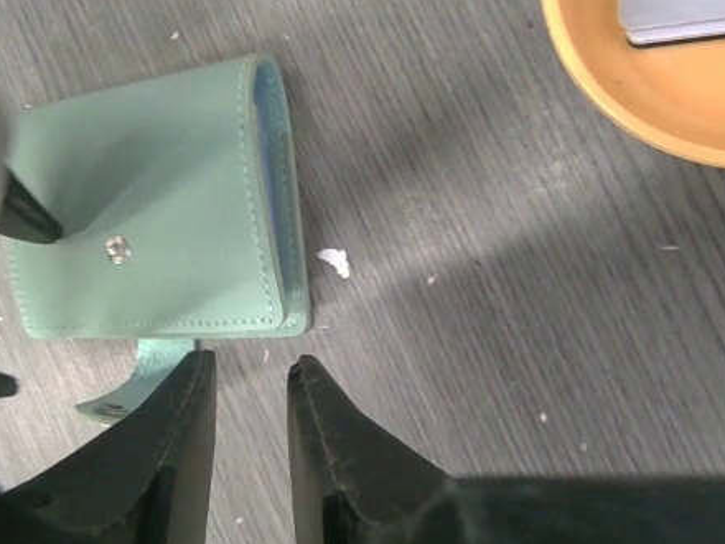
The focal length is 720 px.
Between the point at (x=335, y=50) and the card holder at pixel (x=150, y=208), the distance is 67 millimeters.
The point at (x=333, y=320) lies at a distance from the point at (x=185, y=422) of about 103 millimeters.
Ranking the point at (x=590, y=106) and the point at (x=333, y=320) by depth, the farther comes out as the point at (x=333, y=320).
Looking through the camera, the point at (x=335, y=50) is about 191 millimeters away.
